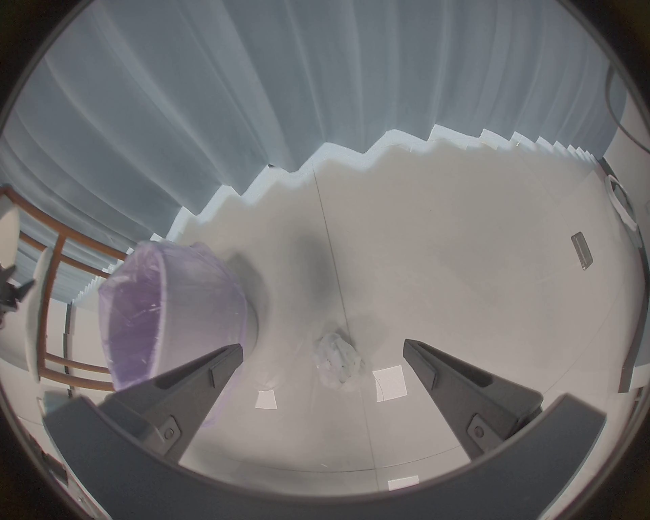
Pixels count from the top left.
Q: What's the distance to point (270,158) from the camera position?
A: roughly 47.4 cm
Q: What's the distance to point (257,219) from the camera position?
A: roughly 46.0 cm
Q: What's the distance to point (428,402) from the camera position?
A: roughly 23.5 cm
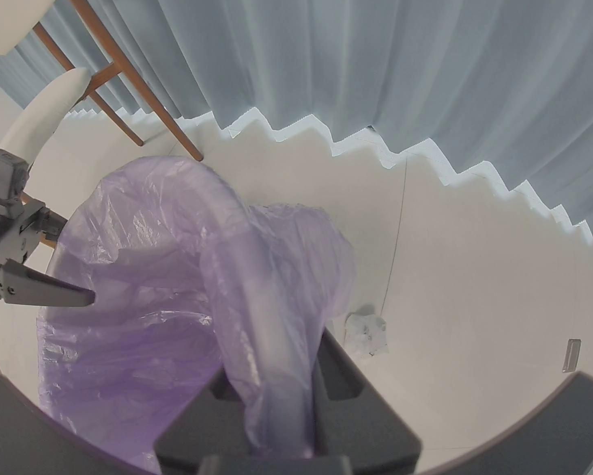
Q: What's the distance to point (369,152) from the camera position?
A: roughly 56.7 cm
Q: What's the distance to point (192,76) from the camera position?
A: roughly 49.8 cm
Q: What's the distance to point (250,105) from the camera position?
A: roughly 61.2 cm
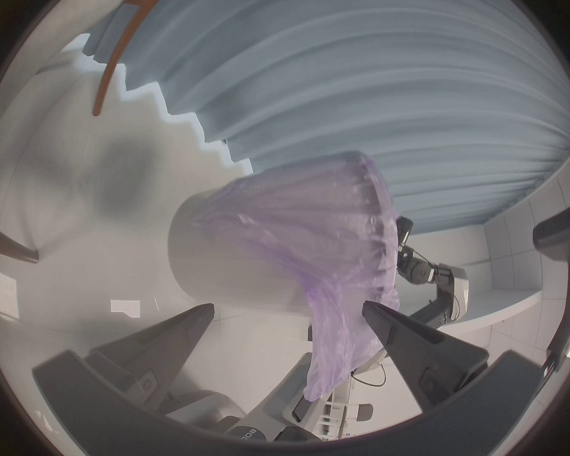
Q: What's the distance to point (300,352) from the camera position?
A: roughly 124.4 cm
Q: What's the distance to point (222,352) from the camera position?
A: roughly 57.1 cm
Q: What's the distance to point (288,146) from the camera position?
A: roughly 74.9 cm
